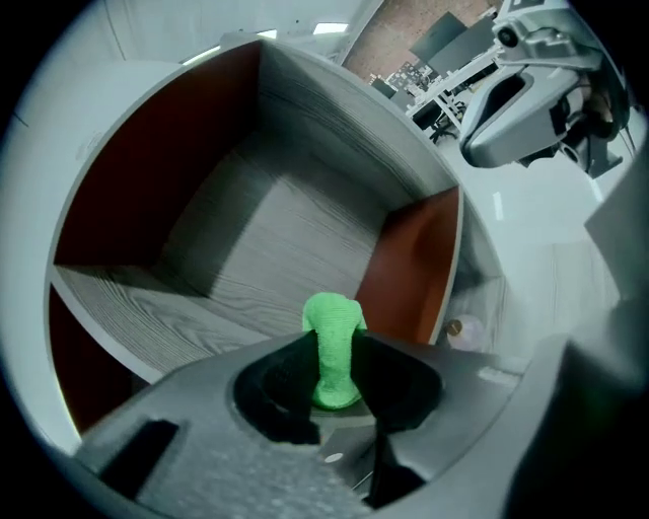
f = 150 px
Query: 42 centimetres: is the surface at <249, 197> farther than that from the camera? (yes/no)
Result: no
Query: How far from the camera would you say the surface at <213, 297> is? Give it in centimeters. Tell me briefly.
Result: The surface at <213, 297> is at a depth of 15.5 centimetres.
Query: Does this frame include the green cloth? (yes/no)
Result: yes
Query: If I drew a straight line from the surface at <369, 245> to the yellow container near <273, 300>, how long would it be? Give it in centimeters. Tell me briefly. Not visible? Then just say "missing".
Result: missing
